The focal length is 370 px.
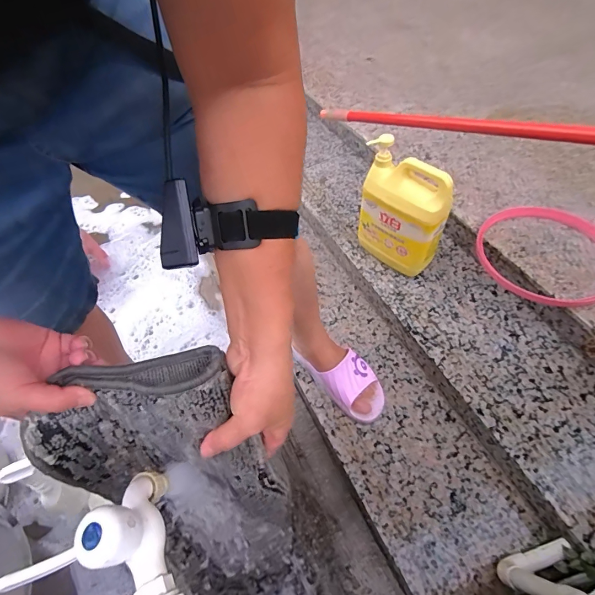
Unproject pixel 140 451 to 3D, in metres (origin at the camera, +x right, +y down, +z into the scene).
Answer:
(-0.164, 0.159, 0.380)

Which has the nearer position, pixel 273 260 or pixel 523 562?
pixel 273 260

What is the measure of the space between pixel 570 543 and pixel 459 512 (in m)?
0.147

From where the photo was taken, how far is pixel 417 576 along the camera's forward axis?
0.623 metres

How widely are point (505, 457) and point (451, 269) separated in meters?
0.393

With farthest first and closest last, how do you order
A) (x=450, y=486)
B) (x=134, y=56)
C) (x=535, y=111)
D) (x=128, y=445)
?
(x=535, y=111), (x=450, y=486), (x=128, y=445), (x=134, y=56)

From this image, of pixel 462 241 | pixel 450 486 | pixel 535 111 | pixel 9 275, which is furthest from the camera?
pixel 535 111

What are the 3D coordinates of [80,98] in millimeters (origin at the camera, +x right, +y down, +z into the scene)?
(-194, -179, 311)

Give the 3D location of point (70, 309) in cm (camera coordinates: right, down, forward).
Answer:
(-33.0, 1.7, 51.5)

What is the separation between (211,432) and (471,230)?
0.754 meters

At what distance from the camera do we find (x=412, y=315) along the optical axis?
81.7 centimetres

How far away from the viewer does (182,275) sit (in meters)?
1.110

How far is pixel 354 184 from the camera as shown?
41.59 inches

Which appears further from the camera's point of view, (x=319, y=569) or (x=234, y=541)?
(x=319, y=569)

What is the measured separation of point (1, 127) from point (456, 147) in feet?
3.339

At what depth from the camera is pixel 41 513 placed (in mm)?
760

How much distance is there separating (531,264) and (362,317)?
0.354 metres

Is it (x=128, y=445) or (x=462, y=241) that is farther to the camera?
(x=462, y=241)

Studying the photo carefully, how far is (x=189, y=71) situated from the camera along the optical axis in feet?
0.826

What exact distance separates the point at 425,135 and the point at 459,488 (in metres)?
0.867

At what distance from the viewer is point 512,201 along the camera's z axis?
88.2 cm

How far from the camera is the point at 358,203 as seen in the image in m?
1.022

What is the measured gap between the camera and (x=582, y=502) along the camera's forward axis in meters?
0.612
